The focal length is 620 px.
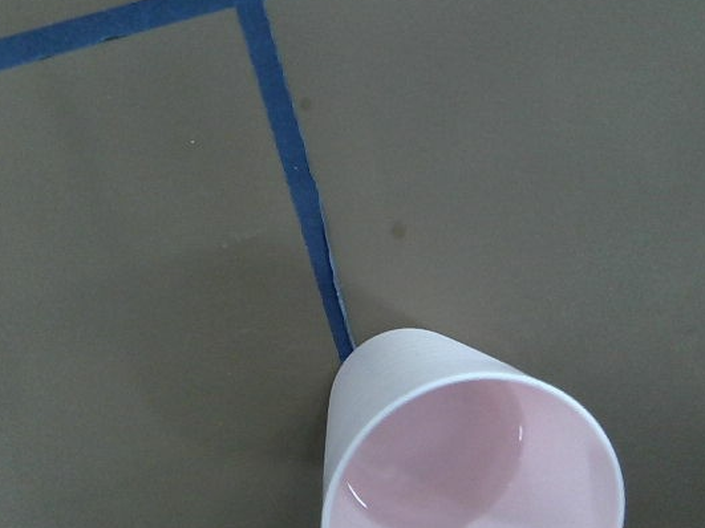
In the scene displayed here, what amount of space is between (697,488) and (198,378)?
20.7 centimetres

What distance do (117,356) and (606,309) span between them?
0.601ft

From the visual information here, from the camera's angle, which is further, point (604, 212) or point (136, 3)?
point (604, 212)

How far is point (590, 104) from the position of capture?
0.747ft

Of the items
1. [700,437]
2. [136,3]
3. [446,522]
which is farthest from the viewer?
[700,437]

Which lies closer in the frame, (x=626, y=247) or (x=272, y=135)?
(x=272, y=135)

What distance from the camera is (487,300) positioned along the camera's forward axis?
0.767ft

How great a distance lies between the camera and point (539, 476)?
217mm

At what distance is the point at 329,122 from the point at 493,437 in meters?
0.128

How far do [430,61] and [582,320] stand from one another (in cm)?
11.3

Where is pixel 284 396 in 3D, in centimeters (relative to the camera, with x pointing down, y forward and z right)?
(4.9, 22.9, -2.5)

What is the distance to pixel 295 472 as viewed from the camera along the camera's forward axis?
0.769 ft

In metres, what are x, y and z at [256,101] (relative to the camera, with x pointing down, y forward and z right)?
(-0.056, 0.212, -0.033)

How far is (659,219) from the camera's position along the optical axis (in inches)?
9.37

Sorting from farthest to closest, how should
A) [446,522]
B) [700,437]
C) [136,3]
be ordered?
[700,437] → [446,522] → [136,3]

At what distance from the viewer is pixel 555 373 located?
0.242 m

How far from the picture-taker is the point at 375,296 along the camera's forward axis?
0.228 meters

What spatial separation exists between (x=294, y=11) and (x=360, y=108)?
4.0 cm

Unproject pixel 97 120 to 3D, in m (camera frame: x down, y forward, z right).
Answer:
(-0.049, 0.206, -0.086)

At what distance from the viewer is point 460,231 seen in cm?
22.9

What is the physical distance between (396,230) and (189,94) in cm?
8.7

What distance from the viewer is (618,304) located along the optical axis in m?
0.241
